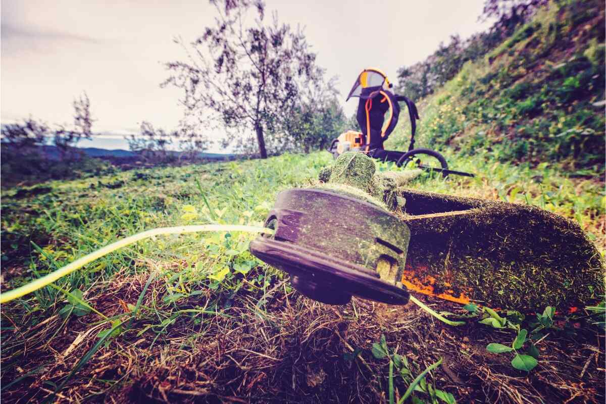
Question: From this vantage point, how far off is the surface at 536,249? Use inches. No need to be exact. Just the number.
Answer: 27

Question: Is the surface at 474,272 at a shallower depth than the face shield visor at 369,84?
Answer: yes

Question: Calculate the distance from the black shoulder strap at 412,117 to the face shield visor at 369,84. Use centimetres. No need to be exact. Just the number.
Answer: 33

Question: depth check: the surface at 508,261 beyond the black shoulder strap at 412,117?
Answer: no

